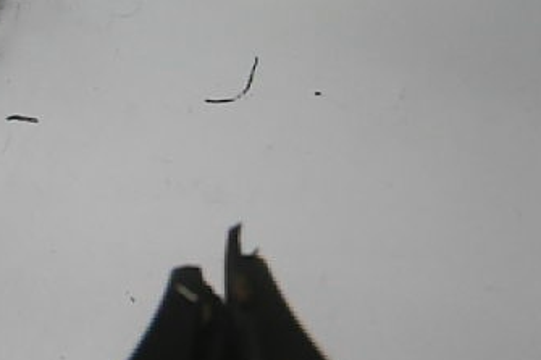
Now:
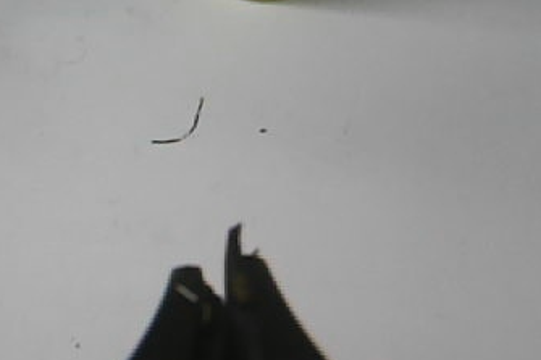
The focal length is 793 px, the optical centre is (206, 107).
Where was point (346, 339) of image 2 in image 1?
[395, 308]
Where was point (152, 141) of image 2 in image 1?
[206, 100]
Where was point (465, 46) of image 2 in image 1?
[531, 9]
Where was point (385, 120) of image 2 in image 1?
[443, 86]
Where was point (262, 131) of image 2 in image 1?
[316, 94]
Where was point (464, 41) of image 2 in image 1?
[529, 4]
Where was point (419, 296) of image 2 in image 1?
[470, 267]
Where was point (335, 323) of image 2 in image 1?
[384, 291]
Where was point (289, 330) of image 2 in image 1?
on the gripper
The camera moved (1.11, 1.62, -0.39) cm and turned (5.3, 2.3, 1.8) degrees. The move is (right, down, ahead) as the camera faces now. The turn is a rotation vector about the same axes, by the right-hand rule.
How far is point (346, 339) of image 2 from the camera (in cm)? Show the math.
Match in image 1: (395, 308)
Lens distortion: small
Without the rotation = (395, 308) rotated by (-5.3, -2.3, -1.8) degrees = (374, 380)
Shift in y = 380 - 339 = 41 px
Pixels from centre = 380 - 107 = 273 px
Depth = (focal length × move down - pixels from centre × move ahead) / shift = (793 × 1.62 - 273 × (-0.39)) / 41 = (1284.66 - (-106.47)) / 41 = 1391.13 / 41 = 33.9 cm
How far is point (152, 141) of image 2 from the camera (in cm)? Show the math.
Match in image 1: (206, 100)
Lens distortion: small
Without the rotation = (206, 100) rotated by (-5.3, -2.3, -1.8) degrees = (175, 174)
Shift in y = 174 - 141 = 33 px
Pixels from centre = 174 - 107 = 67 px
Depth = (focal length × move down - pixels from centre × move ahead) / shift = (793 × 1.62 - 67 × (-0.39)) / 33 = (1284.66 - (-26.13)) / 33 = 1310.79 / 33 = 39.7 cm
